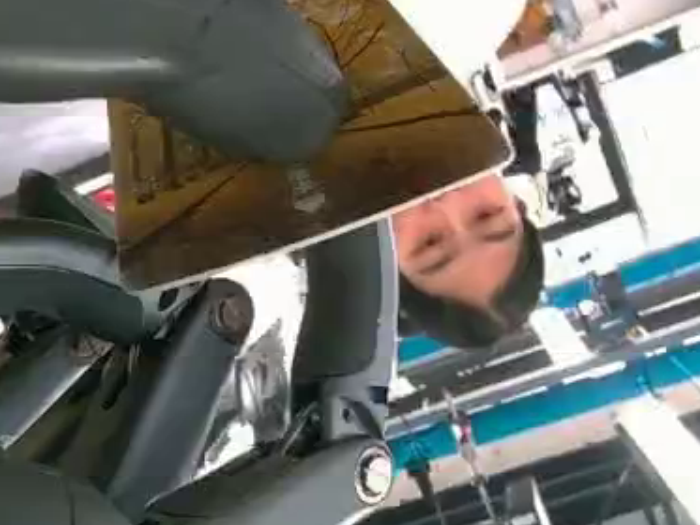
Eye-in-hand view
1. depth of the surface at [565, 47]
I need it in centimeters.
Roughly 304.6 centimeters.
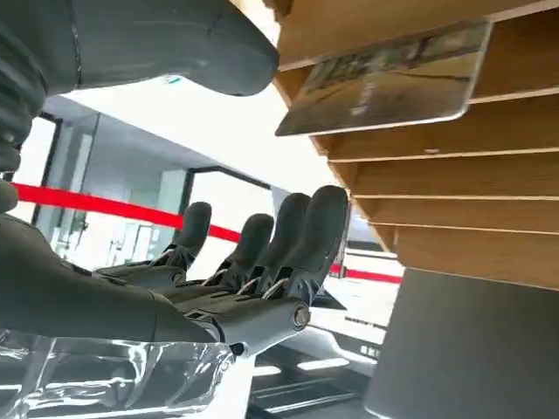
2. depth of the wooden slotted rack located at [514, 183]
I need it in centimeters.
Roughly 14.7 centimeters.
